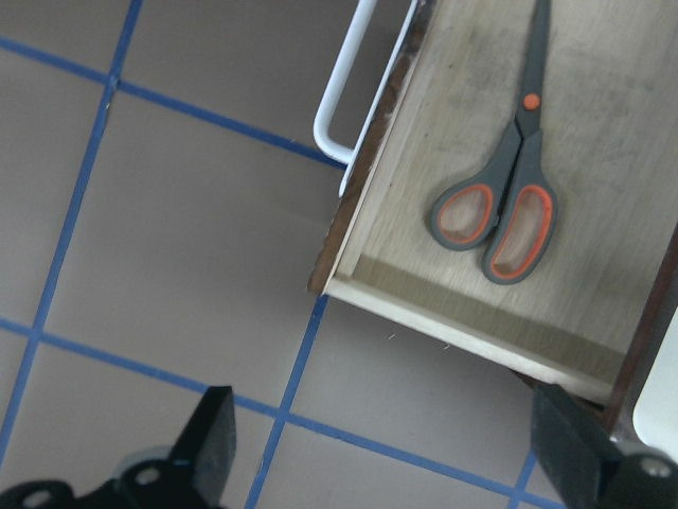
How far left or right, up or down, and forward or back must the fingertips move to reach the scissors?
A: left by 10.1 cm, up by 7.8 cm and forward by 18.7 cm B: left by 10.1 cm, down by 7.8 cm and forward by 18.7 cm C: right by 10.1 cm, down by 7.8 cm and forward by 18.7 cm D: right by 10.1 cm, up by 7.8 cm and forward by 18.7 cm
D: right by 10.1 cm, up by 7.8 cm and forward by 18.7 cm
